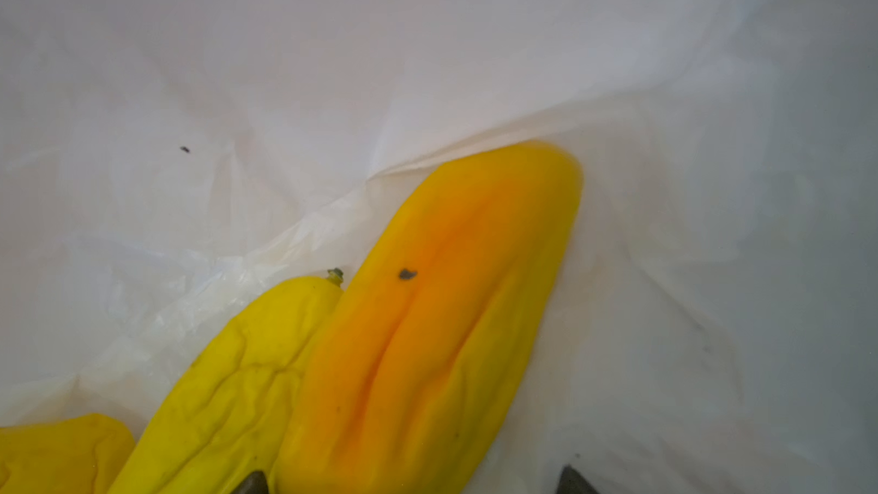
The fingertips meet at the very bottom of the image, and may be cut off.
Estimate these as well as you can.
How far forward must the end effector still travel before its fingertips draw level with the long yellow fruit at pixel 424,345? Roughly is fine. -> 2 cm.
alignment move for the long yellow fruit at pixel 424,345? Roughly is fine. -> Right by 0 cm; up by 3 cm.
